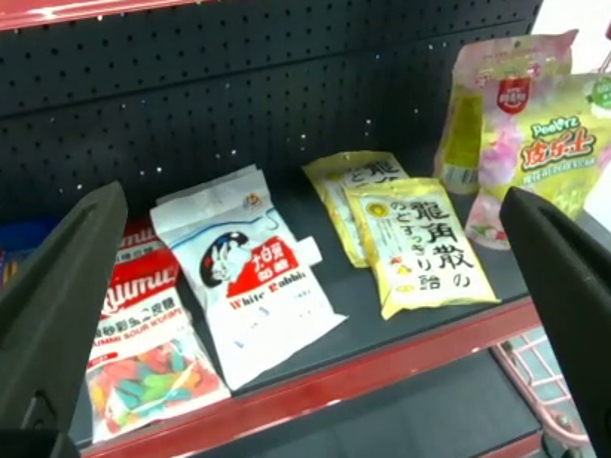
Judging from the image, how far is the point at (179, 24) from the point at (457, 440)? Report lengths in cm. Roughly 76.6 cm.
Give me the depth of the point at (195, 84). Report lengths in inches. Looks like 21.1 in.
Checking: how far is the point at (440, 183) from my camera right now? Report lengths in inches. Close to 25.4 in.
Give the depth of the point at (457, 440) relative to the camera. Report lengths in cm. I'd say 83.7 cm.
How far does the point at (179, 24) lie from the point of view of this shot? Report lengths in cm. I'd say 48.7 cm.
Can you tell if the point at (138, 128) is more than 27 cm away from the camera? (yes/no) Yes
